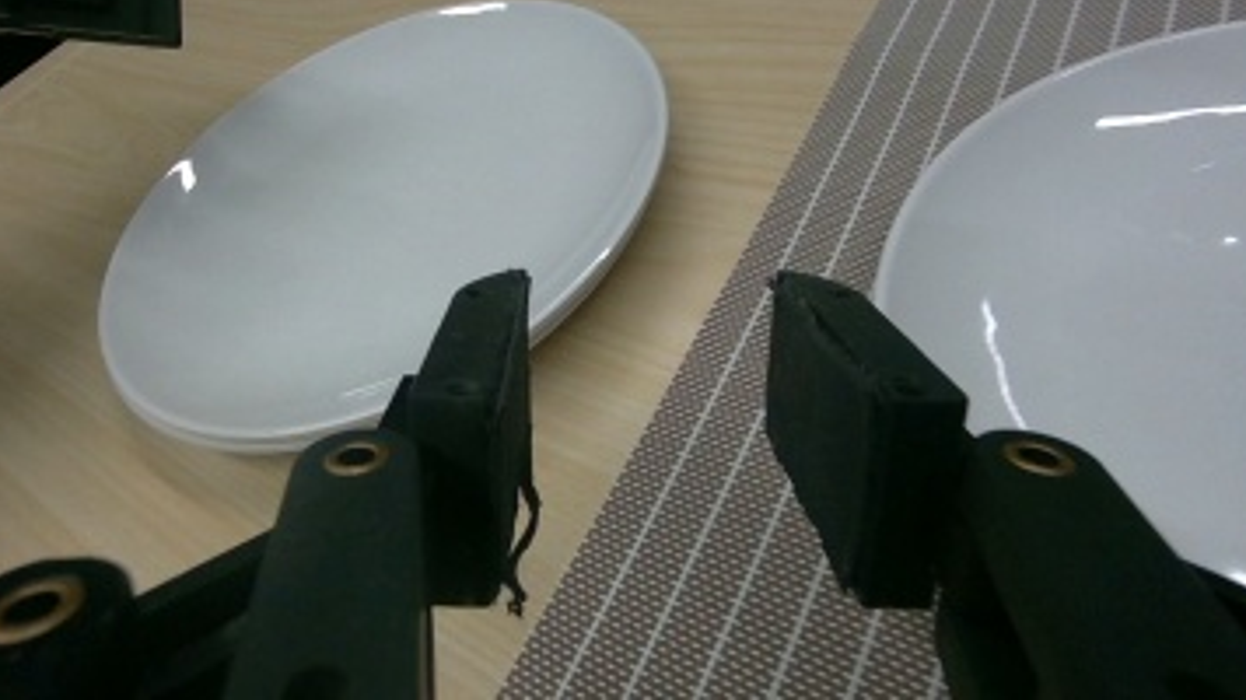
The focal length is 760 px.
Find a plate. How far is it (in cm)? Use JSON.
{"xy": [439, 159], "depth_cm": 29.0}
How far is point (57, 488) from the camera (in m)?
0.239
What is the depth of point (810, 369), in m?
0.080
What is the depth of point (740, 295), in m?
0.213
